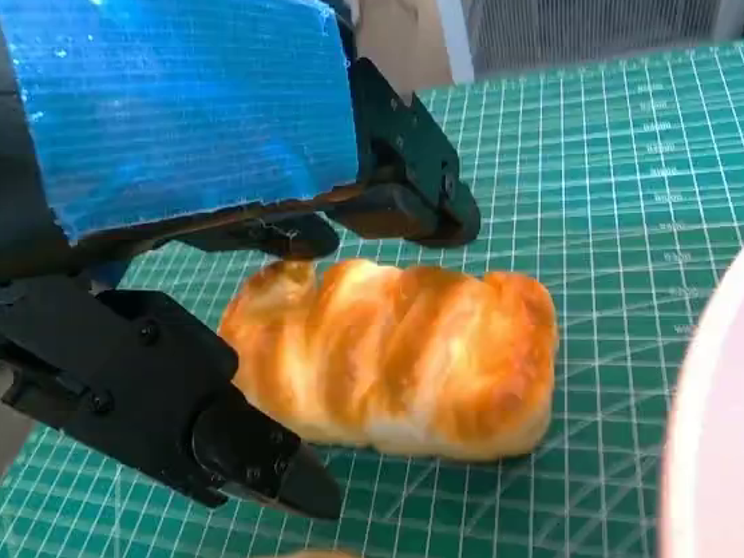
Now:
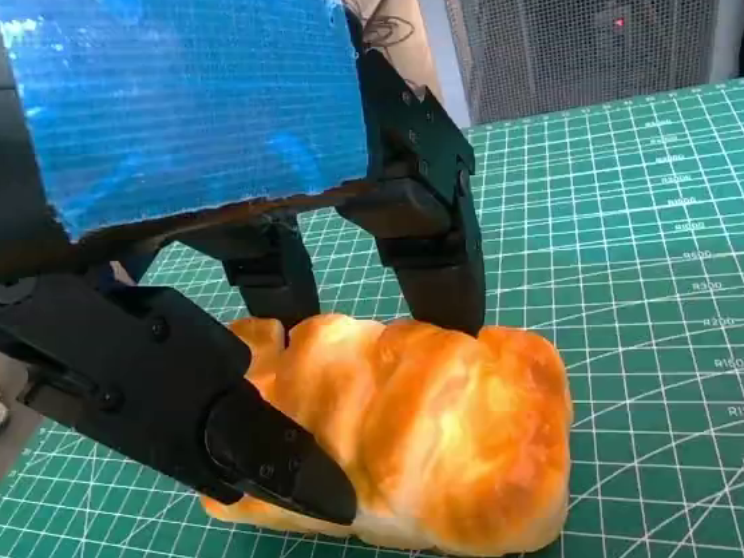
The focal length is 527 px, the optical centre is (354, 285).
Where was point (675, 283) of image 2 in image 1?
[649, 253]
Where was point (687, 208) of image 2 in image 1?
[667, 179]
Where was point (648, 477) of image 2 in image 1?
[608, 429]
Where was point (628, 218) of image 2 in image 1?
[612, 187]
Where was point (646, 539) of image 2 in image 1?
[602, 482]
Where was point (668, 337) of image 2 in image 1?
[638, 305]
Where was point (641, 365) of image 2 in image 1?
[612, 330]
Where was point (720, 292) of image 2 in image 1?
[688, 263]
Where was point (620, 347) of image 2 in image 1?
[594, 313]
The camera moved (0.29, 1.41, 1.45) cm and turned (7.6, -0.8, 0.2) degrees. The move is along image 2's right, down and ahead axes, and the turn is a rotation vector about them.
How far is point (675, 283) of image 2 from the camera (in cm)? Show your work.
In image 1: (649, 253)
Lens distortion: small
Without the rotation = (649, 253) rotated by (-7.6, 0.8, -0.2) degrees = (659, 322)
Shift in y = 322 − 283 = 39 px
Pixels from centre = 322 − 285 = 37 px
Depth = (focal length × move down − pixels from centre × move ahead) ÷ shift = (527 × 1.41 − 37 × 1.45) ÷ 39 = (743.07 − 53.65) ÷ 39 = 689.42 ÷ 39 = 17.7 cm
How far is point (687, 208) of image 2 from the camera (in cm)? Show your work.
In image 1: (667, 179)
Lens distortion: small
Without the rotation = (667, 179) rotated by (-7.6, 0.8, -0.2) degrees = (671, 249)
Shift in y = 249 − 208 = 41 px
Pixels from centre = 249 − 285 = -36 px
Depth = (focal length × move down − pixels from centre × move ahead) ÷ shift = (527 × 1.41 − (-36) × 1.45) ÷ 41 = (743.07 − (-52.2)) ÷ 41 = 795.27 ÷ 41 = 19.4 cm
